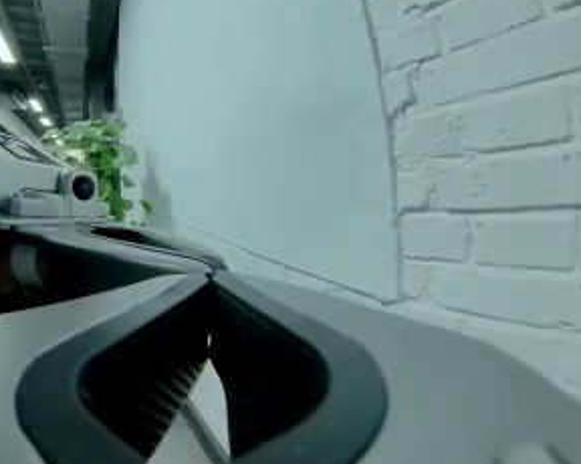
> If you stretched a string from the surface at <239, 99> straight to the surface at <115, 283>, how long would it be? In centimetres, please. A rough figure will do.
~68 centimetres
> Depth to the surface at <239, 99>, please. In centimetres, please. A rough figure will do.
70 centimetres, roughly.
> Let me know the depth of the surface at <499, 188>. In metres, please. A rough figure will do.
The depth is 0.32 metres.
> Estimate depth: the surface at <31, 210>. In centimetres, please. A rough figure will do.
Estimated at 14 centimetres.
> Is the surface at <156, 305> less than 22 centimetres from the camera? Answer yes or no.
Yes
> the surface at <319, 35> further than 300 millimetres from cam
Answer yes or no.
Yes
